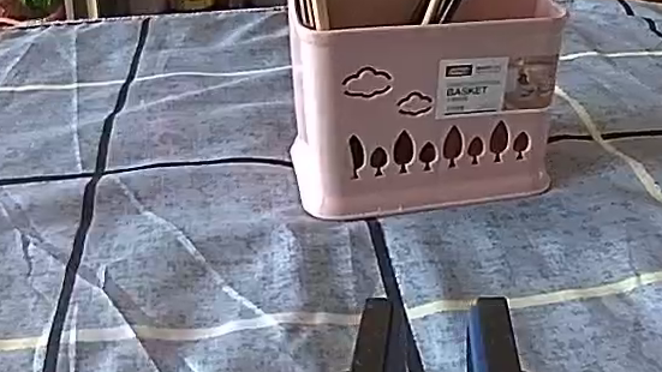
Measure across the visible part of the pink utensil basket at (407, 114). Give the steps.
Actual size ≈ 14.5 cm
Edges: (292, 73), (556, 71)
Size in pixels = √((556 - 292)² + (73 - 71)²) = 264 px
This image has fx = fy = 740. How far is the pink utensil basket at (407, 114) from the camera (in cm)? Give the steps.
Distance from the camera = focal length · actual size / size in pixels = 740 · 14.5 / 264 = 40.6 cm
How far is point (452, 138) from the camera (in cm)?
41.3
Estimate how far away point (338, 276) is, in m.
0.359
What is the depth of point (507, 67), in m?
0.401
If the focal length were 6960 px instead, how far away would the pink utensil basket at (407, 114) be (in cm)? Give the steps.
Distance from the camera = focal length · actual size / size in pixels = 6960 · 14.5 / 264 = 382.3 cm
